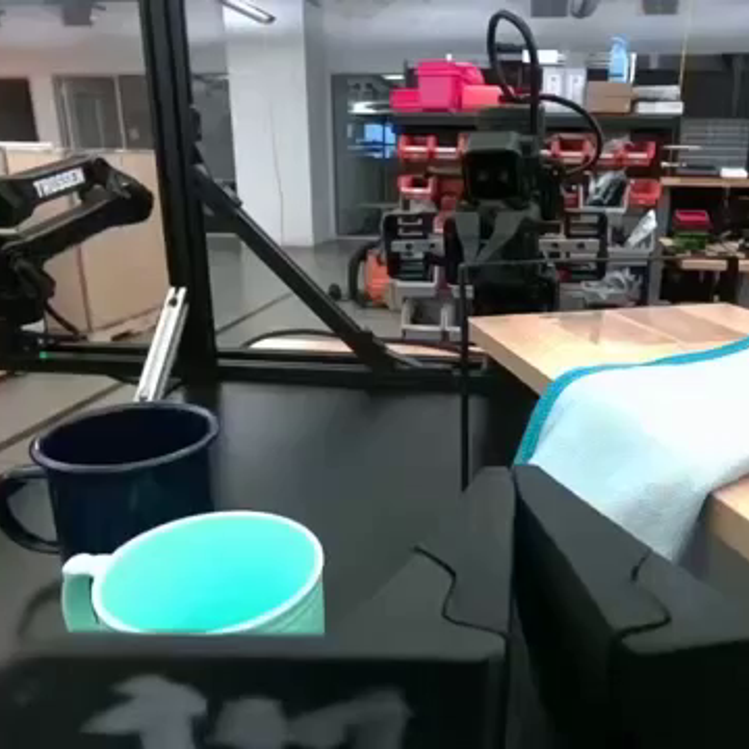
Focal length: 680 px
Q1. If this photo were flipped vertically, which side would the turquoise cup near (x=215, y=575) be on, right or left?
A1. Left

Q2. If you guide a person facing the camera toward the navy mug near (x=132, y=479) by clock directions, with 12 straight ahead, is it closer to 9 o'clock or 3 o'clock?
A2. 3 o'clock

